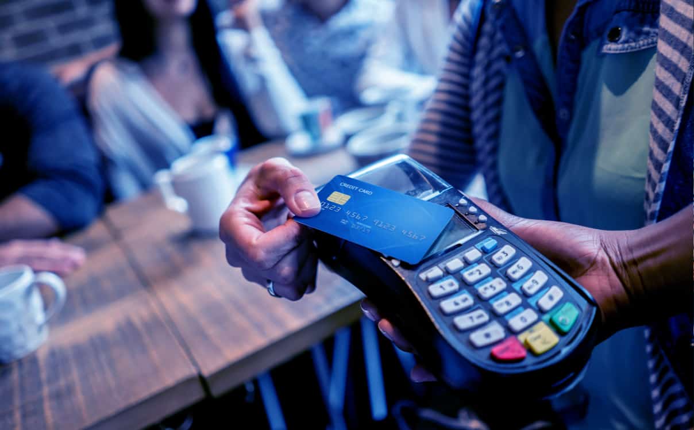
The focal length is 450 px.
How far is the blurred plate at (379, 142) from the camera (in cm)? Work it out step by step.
Edges: (348, 153), (411, 129)
Physical size ≈ 11.4 cm
Apparent size = √((411 − 348)² + (153 − 129)²) = 67 px
Depth = focal length × physical size ÷ apparent size = 450 × 11.4 ÷ 67 = 76.6 cm
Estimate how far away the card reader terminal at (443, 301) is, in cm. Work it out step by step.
Edges: (351, 175), (586, 362)
Physical size ≈ 20.5 cm
Apparent size = √((586 − 351)² + (362 − 175)²) = 300 px
Depth = focal length × physical size ÷ apparent size = 450 × 20.5 ÷ 300 = 30.8 cm
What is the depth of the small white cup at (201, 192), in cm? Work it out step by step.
Edges: (156, 184), (237, 184)
Physical size ≈ 12.9 cm
Apparent size = 237 − 156 = 81 px
Depth = focal length × physical size ÷ apparent size = 450 × 12.9 ÷ 81 = 71.7 cm
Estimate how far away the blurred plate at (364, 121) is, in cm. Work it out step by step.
Edges: (339, 129), (386, 106)
Physical size ≈ 10.7 cm
Apparent size = √((386 − 339)² + (129 − 106)²) = 52 px
Depth = focal length × physical size ÷ apparent size = 450 × 10.7 ÷ 52 = 92.6 cm
